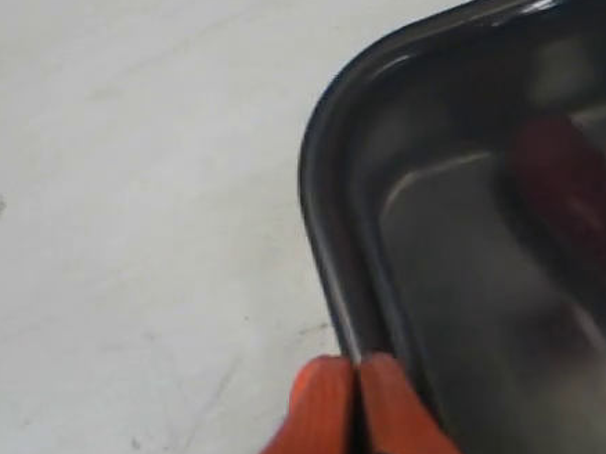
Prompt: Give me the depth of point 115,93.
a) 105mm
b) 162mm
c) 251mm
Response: c) 251mm

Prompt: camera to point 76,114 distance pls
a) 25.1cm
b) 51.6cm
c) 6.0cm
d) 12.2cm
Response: a) 25.1cm

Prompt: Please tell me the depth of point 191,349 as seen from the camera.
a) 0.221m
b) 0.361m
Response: a) 0.221m

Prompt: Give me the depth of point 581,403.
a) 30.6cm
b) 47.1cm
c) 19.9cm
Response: c) 19.9cm

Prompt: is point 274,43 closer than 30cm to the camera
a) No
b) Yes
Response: b) Yes

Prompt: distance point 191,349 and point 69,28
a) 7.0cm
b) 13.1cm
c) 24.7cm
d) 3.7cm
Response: b) 13.1cm

